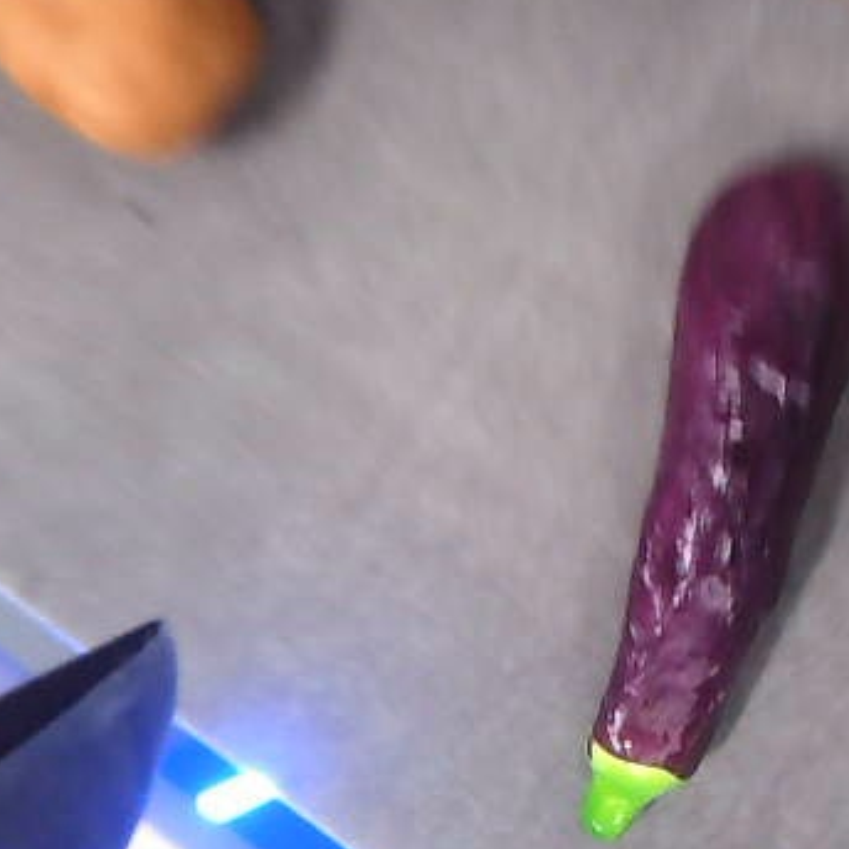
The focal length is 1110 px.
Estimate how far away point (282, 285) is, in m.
0.304
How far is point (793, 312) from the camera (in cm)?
24.5
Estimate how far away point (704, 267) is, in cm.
25.3
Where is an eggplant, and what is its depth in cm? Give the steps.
Pixel: (776, 272)
Edges: (674, 787), (797, 164)
Apparent size = √((797 - 674)² + (787 - 164)²) = 635 px
True size ≈ 15.0 cm
Depth = focal length × true size / apparent size = 1110 × 15.0 / 635 = 26.2 cm
